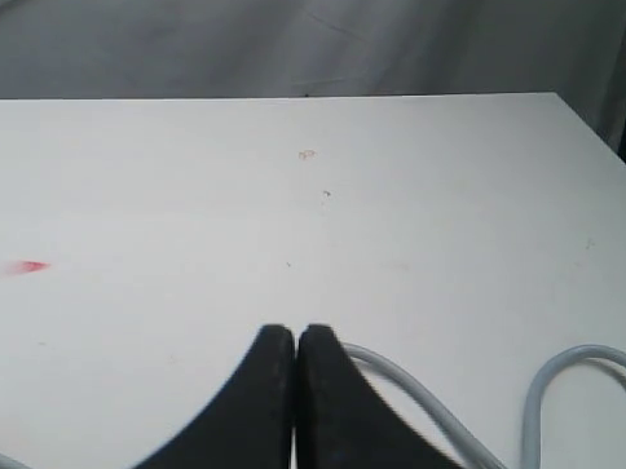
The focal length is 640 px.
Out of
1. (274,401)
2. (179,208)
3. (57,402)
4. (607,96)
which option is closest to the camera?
(274,401)

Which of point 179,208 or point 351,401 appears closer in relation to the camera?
point 351,401

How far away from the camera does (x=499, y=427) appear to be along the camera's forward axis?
33.2 cm

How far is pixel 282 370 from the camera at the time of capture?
97mm

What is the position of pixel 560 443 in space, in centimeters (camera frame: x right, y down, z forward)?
(12.2, 10.3, 32.5)

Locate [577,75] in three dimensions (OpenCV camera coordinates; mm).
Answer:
(406, -245, 1002)

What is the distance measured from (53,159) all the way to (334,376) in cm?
52.0

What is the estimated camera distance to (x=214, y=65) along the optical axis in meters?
0.930

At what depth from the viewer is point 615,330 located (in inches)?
15.60

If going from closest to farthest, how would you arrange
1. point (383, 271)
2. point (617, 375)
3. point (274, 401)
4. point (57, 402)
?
point (274, 401) < point (57, 402) < point (617, 375) < point (383, 271)

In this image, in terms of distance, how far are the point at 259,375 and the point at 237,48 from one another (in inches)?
34.75

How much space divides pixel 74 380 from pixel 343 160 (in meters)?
0.310

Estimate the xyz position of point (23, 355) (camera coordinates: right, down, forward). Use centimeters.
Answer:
(-16.4, 6.9, 35.8)

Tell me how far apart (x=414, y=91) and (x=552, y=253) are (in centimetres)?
57.7

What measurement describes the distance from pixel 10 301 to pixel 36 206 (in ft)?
0.382

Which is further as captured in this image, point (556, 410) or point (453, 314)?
point (453, 314)

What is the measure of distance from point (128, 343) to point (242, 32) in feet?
2.113

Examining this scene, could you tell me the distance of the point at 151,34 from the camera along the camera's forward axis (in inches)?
35.24

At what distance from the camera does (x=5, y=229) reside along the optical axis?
46.2cm

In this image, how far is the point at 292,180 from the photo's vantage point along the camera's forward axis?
538 mm

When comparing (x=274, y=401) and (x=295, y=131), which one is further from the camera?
(x=295, y=131)

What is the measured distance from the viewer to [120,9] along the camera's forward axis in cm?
87.2

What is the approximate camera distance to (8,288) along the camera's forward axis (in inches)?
16.01
